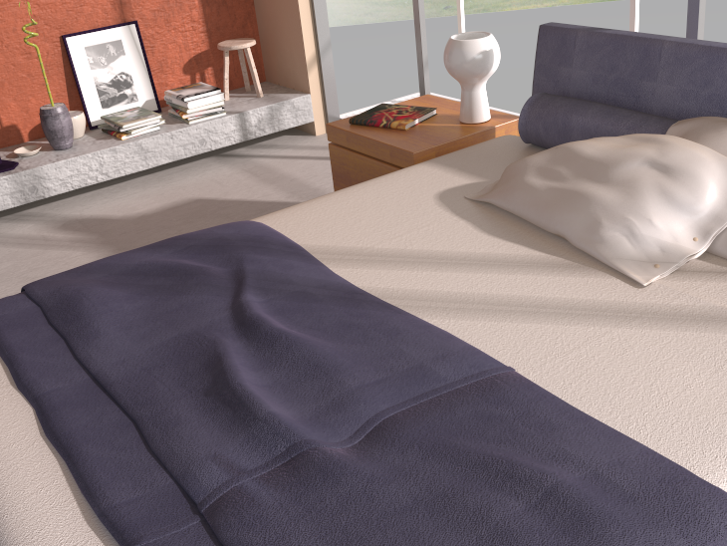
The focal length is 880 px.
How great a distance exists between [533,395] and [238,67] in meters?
4.47

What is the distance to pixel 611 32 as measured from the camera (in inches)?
119

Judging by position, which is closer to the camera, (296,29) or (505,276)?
(505,276)

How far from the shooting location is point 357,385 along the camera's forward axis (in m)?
1.86

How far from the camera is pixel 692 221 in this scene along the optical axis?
7.56ft

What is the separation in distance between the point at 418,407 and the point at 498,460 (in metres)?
0.26

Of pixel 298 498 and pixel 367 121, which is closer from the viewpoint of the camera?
pixel 298 498

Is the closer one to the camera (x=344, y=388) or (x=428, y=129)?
(x=344, y=388)

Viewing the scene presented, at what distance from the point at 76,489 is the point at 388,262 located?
109 centimetres

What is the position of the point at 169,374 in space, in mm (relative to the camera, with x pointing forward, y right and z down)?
(1991, -437, 228)

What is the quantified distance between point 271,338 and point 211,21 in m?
4.05

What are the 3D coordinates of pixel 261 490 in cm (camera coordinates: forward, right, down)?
(158, -18, 39)

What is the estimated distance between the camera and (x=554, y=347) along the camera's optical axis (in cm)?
197

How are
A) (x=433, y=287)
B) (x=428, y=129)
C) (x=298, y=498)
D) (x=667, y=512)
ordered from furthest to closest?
(x=428, y=129) → (x=433, y=287) → (x=298, y=498) → (x=667, y=512)

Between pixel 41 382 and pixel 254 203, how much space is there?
2675 millimetres

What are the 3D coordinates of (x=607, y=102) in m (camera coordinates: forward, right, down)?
(3.06, 0.85, -0.59)

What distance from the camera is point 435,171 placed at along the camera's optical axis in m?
3.10

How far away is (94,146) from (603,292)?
3.55 metres

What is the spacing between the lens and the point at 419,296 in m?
2.27

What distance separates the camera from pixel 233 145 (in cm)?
562

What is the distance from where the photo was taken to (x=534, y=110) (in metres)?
3.14

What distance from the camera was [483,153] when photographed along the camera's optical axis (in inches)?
127

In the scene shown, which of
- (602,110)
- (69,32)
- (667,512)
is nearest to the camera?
(667,512)
